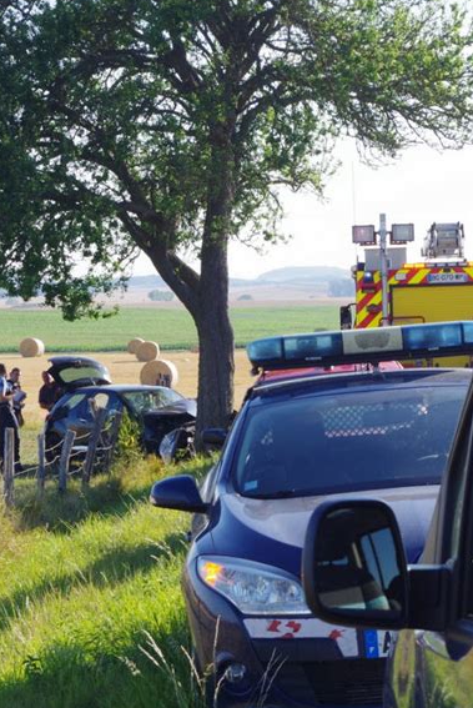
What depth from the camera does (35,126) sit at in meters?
20.9

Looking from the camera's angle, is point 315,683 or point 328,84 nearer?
point 315,683

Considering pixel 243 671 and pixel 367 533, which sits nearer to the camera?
pixel 367 533

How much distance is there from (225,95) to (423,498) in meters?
15.7

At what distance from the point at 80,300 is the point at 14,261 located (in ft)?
4.14

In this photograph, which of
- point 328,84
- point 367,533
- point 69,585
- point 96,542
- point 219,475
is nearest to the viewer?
point 367,533

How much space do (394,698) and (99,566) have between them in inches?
300

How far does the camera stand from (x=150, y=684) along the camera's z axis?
612cm

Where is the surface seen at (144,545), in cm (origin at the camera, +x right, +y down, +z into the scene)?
(-70, 146, 1101)

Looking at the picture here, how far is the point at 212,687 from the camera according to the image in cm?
556

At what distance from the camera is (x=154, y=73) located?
2148 cm

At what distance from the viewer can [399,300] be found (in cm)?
1804

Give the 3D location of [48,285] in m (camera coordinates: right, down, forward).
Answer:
(-2.78, -1.01, 21.33)

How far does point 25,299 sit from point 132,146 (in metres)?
2.74

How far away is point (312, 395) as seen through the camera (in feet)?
23.2

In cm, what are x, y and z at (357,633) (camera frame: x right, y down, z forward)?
(45, 103, 533)

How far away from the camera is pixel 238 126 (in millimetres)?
21698

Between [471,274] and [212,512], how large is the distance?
1215 centimetres

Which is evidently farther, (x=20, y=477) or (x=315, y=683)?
(x=20, y=477)

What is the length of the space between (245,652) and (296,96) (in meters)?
16.9

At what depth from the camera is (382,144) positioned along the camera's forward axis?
22768mm

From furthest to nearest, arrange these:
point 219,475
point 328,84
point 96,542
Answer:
point 328,84
point 96,542
point 219,475

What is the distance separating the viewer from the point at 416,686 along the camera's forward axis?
8.54 ft
